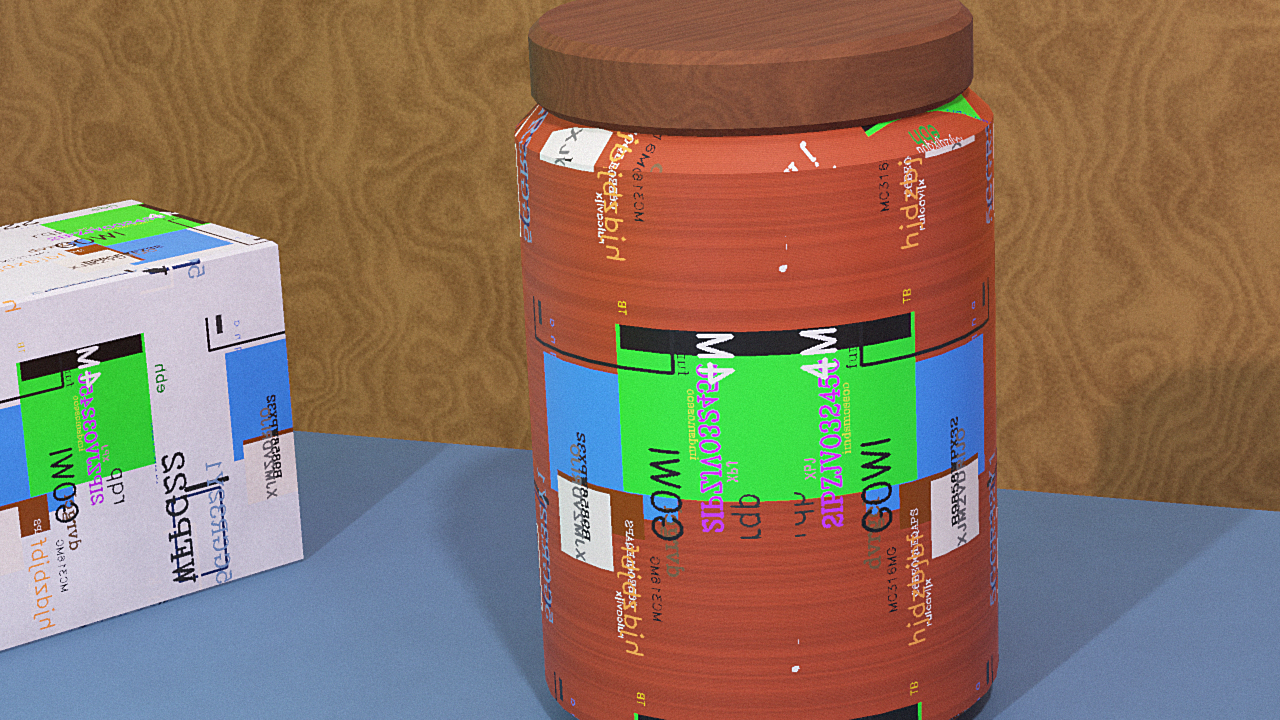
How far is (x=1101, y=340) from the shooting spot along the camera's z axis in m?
0.87

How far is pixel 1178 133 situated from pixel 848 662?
1.219 ft

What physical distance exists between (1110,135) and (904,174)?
0.37 m

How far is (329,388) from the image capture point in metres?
0.98

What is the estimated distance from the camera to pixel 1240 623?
1.925ft

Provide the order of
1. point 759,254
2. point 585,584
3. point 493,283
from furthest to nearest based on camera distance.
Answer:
point 493,283 > point 585,584 > point 759,254

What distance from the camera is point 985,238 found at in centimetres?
52.2

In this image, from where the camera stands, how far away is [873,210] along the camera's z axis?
1.628ft

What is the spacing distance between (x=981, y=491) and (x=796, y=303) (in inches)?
2.36

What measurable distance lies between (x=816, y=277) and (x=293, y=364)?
0.51m

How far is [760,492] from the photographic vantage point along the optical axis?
1.661 feet

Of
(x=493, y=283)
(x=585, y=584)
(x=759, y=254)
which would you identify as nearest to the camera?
(x=759, y=254)

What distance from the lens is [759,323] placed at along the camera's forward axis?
1.632ft

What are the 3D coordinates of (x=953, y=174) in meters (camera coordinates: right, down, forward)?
(0.055, -0.032, 0.507)

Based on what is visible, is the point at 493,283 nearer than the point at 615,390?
No

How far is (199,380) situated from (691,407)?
0.505 ft

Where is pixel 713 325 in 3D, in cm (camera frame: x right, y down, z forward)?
(1.3, -0.6, 49.9)

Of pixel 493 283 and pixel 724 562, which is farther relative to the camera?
pixel 493 283

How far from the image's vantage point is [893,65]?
49.6 centimetres

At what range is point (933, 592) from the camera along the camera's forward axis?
523 millimetres

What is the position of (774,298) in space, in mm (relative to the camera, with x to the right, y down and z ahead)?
(23, -11, 496)

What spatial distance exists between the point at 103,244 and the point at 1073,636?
0.22 metres

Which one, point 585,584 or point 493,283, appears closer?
point 585,584
